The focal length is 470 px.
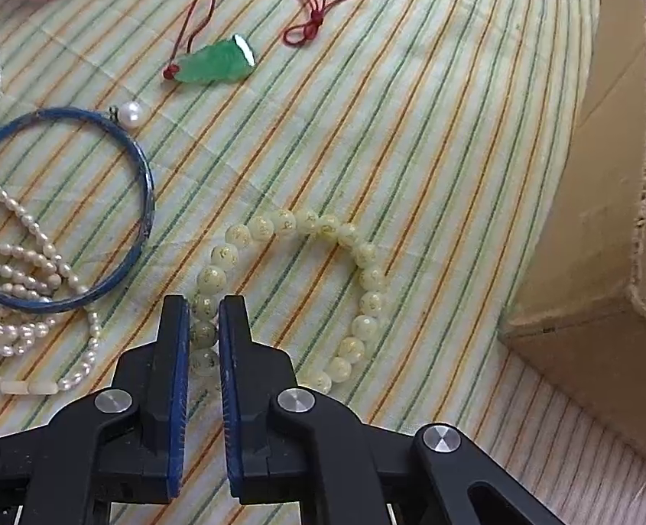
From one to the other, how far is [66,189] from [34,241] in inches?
0.77

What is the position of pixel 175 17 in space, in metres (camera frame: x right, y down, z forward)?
(-0.053, -0.092, 0.153)

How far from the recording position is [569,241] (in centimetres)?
13.7

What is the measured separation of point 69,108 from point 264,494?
133 millimetres

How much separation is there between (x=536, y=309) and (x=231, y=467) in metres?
0.105

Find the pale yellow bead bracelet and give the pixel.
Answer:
(334, 260)

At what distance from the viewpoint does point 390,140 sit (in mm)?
160

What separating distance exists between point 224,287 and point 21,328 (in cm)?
6.2

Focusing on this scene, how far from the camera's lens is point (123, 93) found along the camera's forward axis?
0.142 metres

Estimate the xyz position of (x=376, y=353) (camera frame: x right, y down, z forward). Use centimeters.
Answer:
(1.7, 2.8, 14.2)

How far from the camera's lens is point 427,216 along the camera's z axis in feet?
0.512

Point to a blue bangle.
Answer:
(53, 206)

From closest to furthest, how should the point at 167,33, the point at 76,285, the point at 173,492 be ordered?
the point at 173,492 < the point at 76,285 < the point at 167,33

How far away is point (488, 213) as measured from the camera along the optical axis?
0.533ft

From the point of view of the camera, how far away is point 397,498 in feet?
0.246

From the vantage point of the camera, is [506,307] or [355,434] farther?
[506,307]

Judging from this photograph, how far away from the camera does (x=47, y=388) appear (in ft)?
0.376

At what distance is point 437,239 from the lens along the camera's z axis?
155 millimetres

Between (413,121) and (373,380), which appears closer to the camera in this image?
(373,380)
